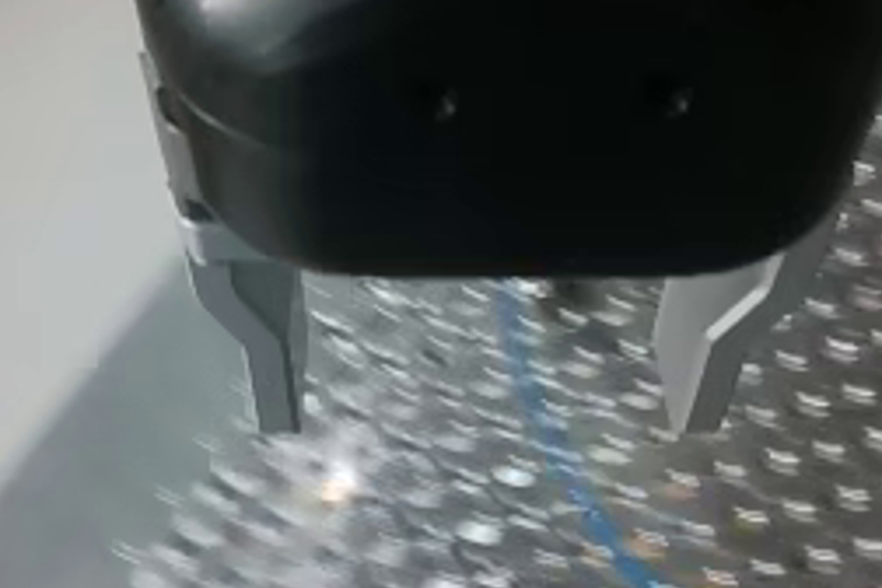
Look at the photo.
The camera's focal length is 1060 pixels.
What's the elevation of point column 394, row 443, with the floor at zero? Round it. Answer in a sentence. Its height is 0 cm.
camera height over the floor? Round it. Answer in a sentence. The camera is at 29 cm.
